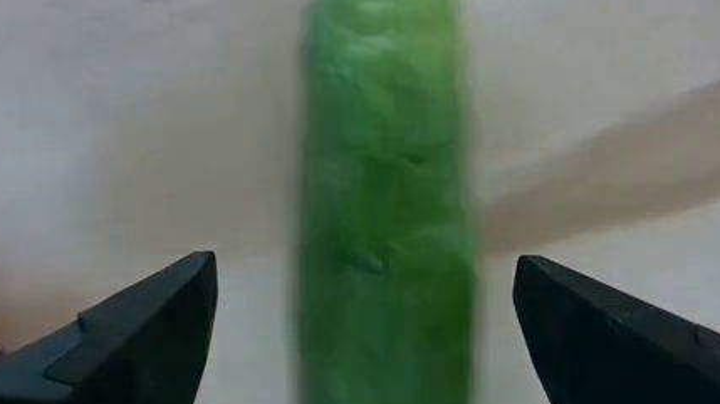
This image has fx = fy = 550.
**Question:** how far away is the cucumber seen at 386,198 from the camera in this shot
**Answer:** ~11.2cm

**Question:** how far away is pixel 467,170 from the camera in this shot
**Answer:** ~13.4cm

**Question:** how far away is pixel 529,93 from the camera in this shot
**Answer:** ~13.0cm

**Question:** how far away is pixel 294,183 from the camera in this shot
**Answer:** ~13.0cm

**Question:** how far away is pixel 161,14 from the camera in this shot
**Answer:** ~11.6cm

**Question:** how far away is pixel 27,262 from the camera in this shot
**Answer:** ~12.9cm

